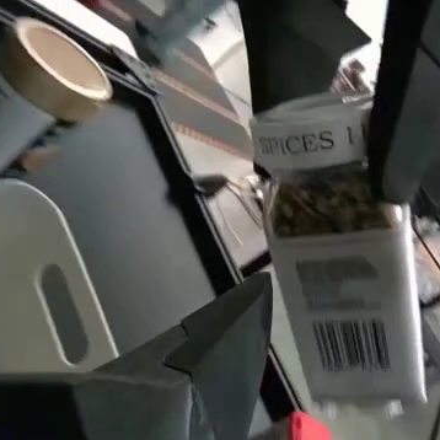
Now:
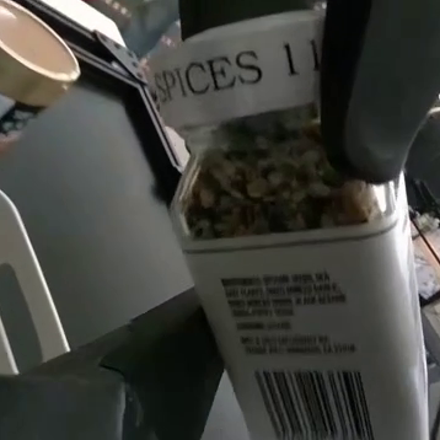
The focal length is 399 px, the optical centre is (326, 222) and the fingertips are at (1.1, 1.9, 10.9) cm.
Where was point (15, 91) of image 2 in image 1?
[55, 109]
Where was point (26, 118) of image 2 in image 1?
[60, 131]
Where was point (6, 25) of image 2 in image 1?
[50, 50]
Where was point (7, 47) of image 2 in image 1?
[52, 70]
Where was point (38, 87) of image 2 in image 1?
[75, 105]
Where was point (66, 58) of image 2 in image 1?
[99, 78]
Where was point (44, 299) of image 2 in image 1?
[89, 295]
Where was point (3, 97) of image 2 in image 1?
[45, 114]
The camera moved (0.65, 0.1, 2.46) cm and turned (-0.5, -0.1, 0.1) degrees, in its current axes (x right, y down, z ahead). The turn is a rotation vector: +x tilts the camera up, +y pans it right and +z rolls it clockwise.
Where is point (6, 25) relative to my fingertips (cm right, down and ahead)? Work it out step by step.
Same point in image 1: (50, 50)
Lens distortion: small
Corrected for the turn = (50, 50) rotated by (0.5, 0.1, -0.1) degrees = (50, 47)
Shift in x = 50 - 6 = 44 px
Pixels from centre = 50 - 326 = -276 px
Depth = (focal length × move right - pixels from centre × move ahead) / shift = (399 × 0.65 - (-276) × 2.46) / 44 = (259.35 - (-678.96)) / 44 = 938.31 / 44 = 21.3 cm
Right of the camera ≈ -17.4 cm
Down from the camera ≈ -10.7 cm
From the fingertips = (right, down, depth) - fingertips = (-17.4, -10.7, 21.3) - (1.1, 1.9, 10.9) = (-18.5, -12.6, 10.4) cm
Between the fingers? no
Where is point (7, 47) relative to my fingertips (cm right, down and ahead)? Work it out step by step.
Same point in image 1: (52, 70)
Lens distortion: small
Corrected for the turn = (52, 70) rotated by (0.5, 0.1, -0.1) degrees = (52, 67)
Shift in x = 52 - 7 = 45 px
Pixels from centre = 52 - 326 = -274 px
Depth = (focal length × move right - pixels from centre × move ahead) / shift = (399 × 0.65 - (-274) × 2.46) / 45 = (259.35 - (-674.04)) / 45 = 933.39 / 45 = 20.7 cm
Right of the camera ≈ -16.8 cm
Down from the camera ≈ -9.2 cm
From the fingertips = (right, down, depth) - fingertips = (-16.8, -9.2, 20.7) - (1.1, 1.9, 10.9) = (-17.9, -11.1, 9.8) cm
Between the fingers? no
